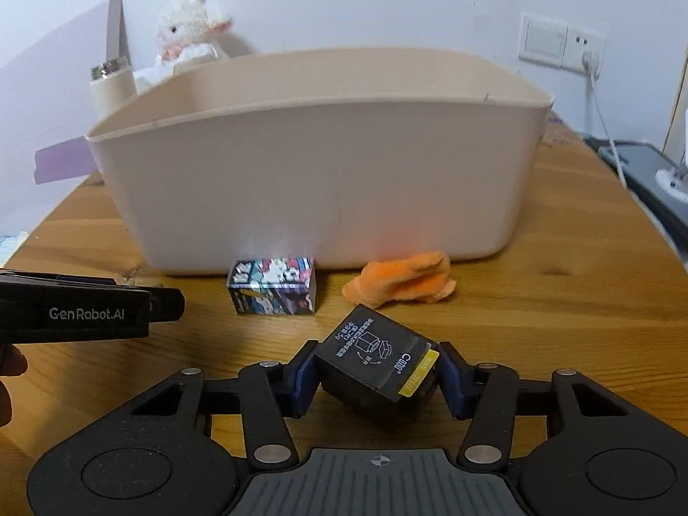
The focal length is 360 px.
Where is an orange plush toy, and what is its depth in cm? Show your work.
Position in the image: (406, 284)
Opposite edges: (342, 292), (451, 273)
Size in the image = √((451 − 342)² + (292 − 273)²) = 111 px
Real size ≈ 6.7 cm
Distance = focal length × real size / size in the image = 360 × 6.7 / 111 = 21.7 cm
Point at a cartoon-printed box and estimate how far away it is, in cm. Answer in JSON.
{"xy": [273, 284], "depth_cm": 19.4}
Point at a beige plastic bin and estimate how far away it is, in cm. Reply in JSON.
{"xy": [325, 162], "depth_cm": 16.8}
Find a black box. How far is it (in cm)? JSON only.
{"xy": [378, 358], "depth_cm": 12.0}
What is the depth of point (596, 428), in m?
0.06
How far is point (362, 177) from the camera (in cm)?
17.7
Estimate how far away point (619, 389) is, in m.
0.17
